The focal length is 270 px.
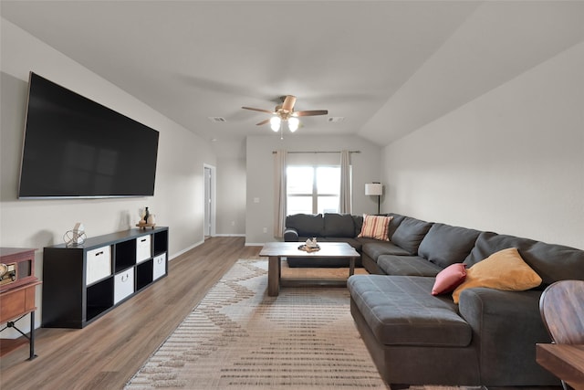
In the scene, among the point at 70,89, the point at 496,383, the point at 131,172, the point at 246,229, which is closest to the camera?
the point at 496,383

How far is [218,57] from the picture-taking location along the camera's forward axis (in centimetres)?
267

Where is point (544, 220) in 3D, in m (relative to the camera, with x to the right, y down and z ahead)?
(2.08, 0.21, 2.20)

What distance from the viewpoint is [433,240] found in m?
3.23

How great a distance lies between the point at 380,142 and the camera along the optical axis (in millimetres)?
6078

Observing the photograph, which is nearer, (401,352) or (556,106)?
(401,352)

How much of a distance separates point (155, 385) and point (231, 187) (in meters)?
6.22

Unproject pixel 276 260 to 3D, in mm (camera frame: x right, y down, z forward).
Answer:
(-197, 810, 3289)

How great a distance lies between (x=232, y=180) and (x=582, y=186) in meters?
6.95

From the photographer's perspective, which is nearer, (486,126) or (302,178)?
(486,126)

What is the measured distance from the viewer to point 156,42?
7.90ft

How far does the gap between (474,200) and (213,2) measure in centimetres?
326

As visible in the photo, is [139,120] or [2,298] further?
[139,120]

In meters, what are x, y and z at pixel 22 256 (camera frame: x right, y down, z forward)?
(-1.90, 0.43, 1.88)

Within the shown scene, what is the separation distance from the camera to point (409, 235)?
3844 mm

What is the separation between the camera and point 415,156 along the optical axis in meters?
4.65

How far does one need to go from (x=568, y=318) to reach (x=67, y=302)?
11.4 feet

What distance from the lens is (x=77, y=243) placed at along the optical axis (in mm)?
2561

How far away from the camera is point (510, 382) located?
1.64 metres

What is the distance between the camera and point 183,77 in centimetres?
312

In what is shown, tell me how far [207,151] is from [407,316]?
20.1 feet

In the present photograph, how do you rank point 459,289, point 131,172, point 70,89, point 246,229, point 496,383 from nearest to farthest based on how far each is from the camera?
1. point 496,383
2. point 459,289
3. point 70,89
4. point 131,172
5. point 246,229

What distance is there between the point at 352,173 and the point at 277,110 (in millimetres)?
3234
